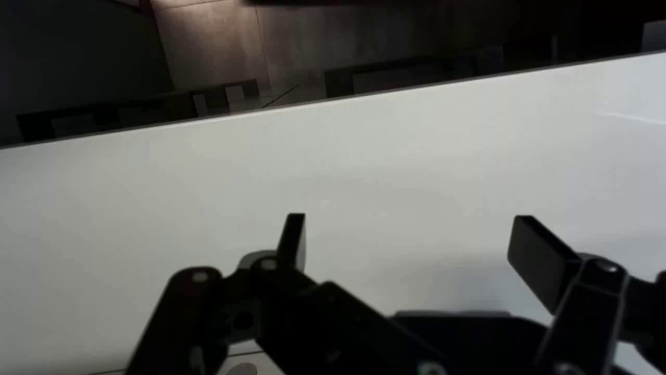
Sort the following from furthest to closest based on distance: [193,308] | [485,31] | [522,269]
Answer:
[485,31] > [522,269] > [193,308]

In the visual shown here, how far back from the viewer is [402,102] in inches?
14.16

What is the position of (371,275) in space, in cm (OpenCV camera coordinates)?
(4.0, 9.5, 41.6)

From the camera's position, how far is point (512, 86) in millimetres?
357

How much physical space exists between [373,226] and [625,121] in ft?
0.862

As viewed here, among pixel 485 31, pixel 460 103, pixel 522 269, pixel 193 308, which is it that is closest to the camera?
pixel 193 308

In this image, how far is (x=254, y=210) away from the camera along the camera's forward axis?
390mm

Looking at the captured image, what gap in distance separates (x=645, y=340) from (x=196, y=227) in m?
0.367

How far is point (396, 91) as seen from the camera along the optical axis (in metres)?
0.357

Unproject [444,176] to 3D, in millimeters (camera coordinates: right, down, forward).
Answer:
(110, -12, 382)

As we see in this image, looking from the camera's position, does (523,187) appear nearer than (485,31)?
Yes

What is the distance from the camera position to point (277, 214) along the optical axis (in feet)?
1.286

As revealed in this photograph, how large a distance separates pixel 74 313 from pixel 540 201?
51.6 centimetres

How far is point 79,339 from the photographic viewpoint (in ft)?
1.427

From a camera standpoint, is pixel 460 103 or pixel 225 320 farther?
pixel 460 103

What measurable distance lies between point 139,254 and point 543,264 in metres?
0.390

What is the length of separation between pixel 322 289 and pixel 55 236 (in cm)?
41.4

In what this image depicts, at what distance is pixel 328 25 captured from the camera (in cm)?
154.3

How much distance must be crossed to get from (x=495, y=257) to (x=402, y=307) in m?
0.115

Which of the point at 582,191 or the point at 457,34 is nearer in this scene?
the point at 582,191

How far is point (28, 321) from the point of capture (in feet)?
1.399

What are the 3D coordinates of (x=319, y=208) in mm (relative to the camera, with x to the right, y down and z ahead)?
(-16, 20, 391)

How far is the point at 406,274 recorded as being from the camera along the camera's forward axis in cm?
41.6
